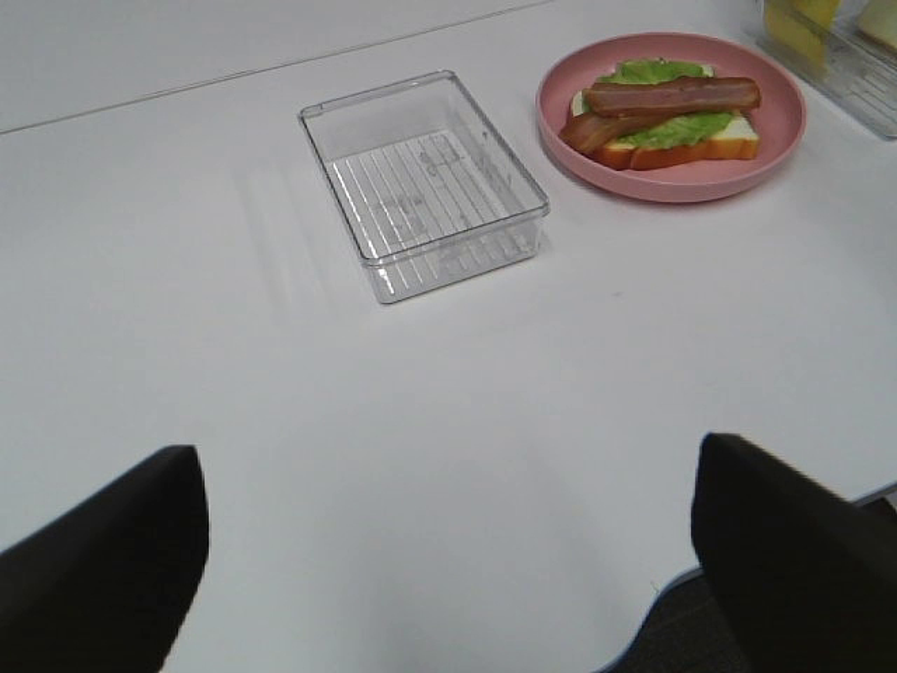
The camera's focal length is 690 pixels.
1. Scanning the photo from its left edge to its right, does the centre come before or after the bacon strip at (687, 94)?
before
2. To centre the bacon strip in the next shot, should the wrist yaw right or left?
right
